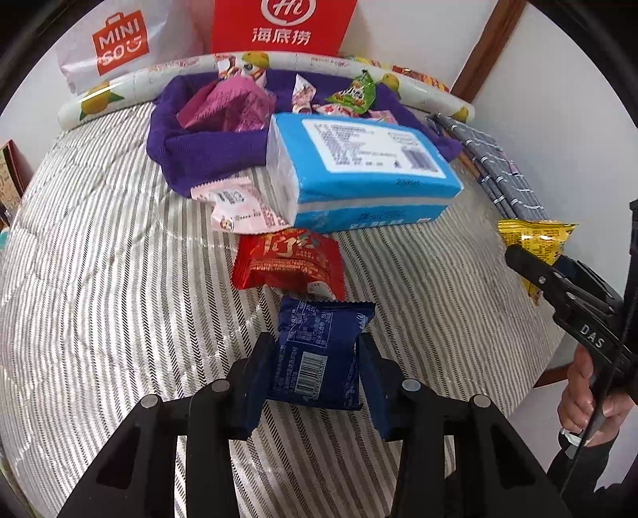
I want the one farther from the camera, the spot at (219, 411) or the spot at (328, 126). the spot at (328, 126)
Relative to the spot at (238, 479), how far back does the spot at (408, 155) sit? 7.1 centimeters
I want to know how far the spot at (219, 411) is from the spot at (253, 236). 11.2 centimeters
